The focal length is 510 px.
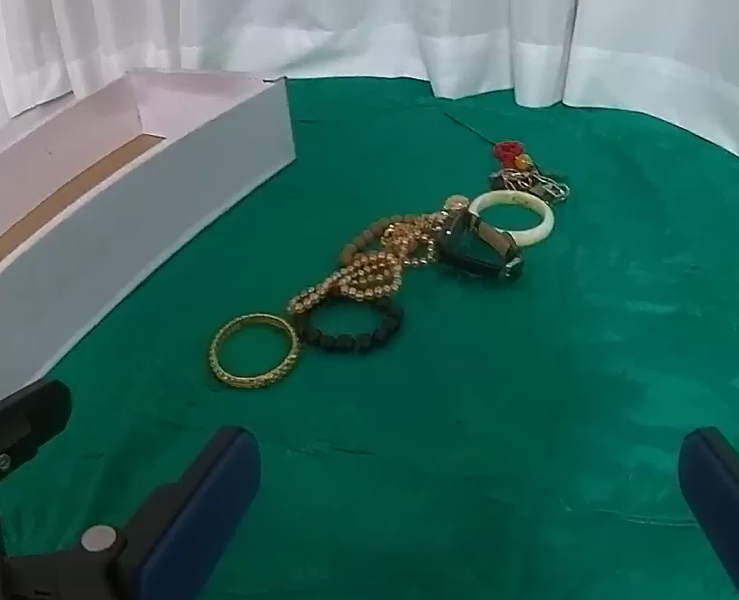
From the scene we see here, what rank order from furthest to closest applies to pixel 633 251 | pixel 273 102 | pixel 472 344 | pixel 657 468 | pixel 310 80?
pixel 310 80 > pixel 273 102 > pixel 633 251 > pixel 472 344 > pixel 657 468

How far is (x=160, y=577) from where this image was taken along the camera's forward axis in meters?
0.069

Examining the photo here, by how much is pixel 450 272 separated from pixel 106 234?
0.953 feet

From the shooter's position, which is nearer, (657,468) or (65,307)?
(657,468)

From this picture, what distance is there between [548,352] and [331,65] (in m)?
0.600

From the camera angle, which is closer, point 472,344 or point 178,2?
point 472,344

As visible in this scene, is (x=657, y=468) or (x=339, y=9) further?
(x=339, y=9)

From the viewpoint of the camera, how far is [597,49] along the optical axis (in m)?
0.565

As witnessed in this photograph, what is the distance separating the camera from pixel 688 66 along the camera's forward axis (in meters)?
0.525

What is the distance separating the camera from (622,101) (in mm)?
602

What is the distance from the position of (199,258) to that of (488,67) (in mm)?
472

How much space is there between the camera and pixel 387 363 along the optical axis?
344 mm

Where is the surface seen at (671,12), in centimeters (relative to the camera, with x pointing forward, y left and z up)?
(49.3, -37.5, 37.6)

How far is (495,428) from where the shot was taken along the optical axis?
29.6cm

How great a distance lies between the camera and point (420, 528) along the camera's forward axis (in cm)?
25.6

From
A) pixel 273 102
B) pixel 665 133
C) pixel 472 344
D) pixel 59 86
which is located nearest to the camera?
pixel 472 344

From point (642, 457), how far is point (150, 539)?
0.926 feet

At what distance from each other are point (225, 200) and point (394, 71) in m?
0.379

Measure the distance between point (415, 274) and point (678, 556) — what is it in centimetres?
28.3

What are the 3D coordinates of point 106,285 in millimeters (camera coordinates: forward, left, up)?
(400, 230, 9)

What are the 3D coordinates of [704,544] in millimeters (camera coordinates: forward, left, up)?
(215, -179, -143)

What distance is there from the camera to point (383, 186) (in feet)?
1.670

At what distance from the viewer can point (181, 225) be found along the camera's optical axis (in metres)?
0.454
